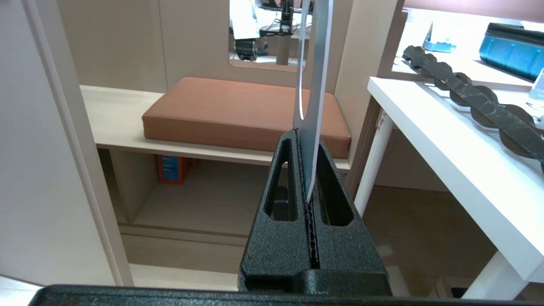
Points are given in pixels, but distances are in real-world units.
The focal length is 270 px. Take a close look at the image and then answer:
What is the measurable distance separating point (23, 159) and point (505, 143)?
0.92 meters

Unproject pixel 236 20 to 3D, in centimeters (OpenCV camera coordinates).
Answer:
(-15.4, -55.3, 109.6)

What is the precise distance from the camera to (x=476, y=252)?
3.785 feet

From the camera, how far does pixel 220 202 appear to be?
3.878ft

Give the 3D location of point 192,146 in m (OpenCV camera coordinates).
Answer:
(-0.268, -0.034, 0.891)

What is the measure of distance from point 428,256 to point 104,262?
3.842ft

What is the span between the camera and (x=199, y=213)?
112.7 cm

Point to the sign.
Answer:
[314,76]

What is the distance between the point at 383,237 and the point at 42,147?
120.2cm

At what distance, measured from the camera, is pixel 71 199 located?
0.63m

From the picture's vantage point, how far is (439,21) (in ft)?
3.44

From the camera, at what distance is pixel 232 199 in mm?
1201

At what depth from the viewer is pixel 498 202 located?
0.29 metres

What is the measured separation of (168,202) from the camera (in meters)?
1.16

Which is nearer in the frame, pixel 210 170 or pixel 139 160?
pixel 139 160

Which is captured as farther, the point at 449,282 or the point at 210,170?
the point at 210,170

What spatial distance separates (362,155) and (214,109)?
51.2cm

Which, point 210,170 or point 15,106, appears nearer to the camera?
point 15,106
